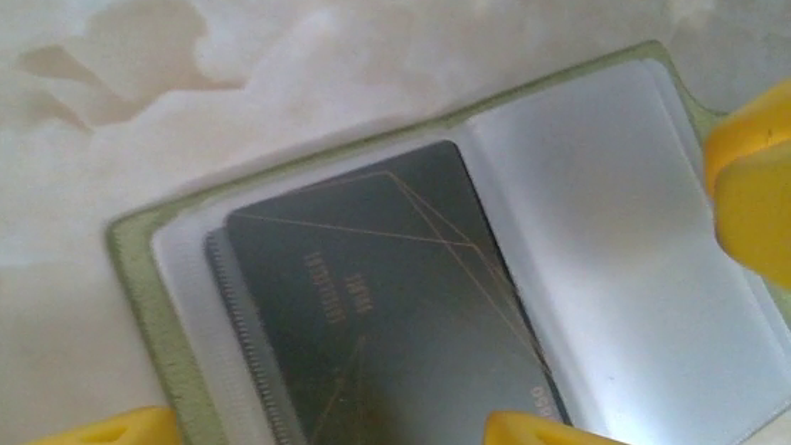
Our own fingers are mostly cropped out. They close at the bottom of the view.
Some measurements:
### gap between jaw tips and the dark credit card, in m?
0.034m away.

